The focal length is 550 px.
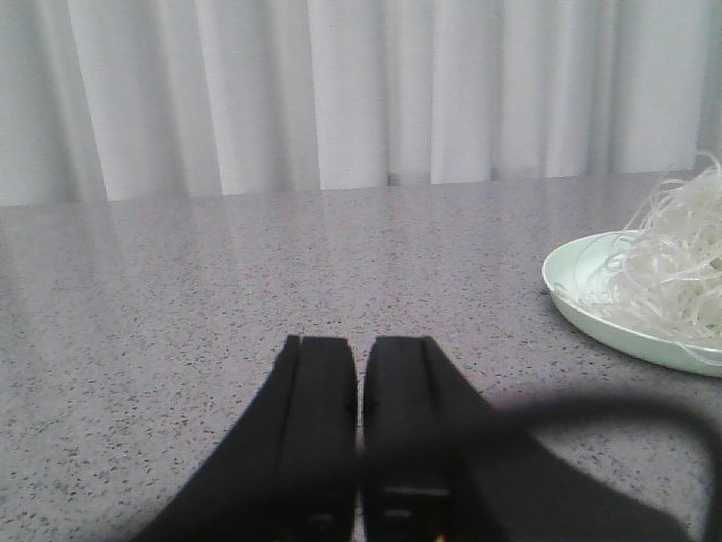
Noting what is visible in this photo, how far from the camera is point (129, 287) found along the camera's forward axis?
0.45 metres

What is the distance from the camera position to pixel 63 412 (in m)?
0.29

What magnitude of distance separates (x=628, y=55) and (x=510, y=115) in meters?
0.15

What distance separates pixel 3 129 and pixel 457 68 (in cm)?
58.2

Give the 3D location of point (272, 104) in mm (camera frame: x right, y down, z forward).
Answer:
(-117, -185, 725)

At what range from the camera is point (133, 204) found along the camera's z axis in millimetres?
732

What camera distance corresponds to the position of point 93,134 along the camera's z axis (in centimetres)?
73.9

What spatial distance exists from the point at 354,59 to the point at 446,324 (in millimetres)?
434

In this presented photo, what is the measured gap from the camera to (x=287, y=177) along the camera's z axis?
0.76 meters

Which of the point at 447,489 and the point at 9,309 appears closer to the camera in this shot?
the point at 447,489

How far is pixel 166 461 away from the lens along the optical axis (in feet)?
0.81

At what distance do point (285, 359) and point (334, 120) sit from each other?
0.62 meters

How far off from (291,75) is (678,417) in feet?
1.94

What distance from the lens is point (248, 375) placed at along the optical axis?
31.1 centimetres

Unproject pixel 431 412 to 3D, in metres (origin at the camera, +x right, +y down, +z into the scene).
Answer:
(0.011, 0.027, 0.089)

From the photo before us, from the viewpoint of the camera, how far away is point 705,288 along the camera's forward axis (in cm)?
29.1

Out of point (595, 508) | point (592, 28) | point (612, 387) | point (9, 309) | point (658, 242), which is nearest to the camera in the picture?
point (595, 508)

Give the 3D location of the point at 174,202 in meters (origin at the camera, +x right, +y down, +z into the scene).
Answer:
(-0.246, -0.057, 0.728)

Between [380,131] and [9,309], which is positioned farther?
[380,131]

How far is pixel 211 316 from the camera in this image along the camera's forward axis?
1.271ft

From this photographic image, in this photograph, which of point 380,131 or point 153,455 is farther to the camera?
point 380,131

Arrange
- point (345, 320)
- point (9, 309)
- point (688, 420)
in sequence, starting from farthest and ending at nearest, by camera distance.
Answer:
point (9, 309) → point (345, 320) → point (688, 420)

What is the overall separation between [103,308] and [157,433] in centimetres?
18.1
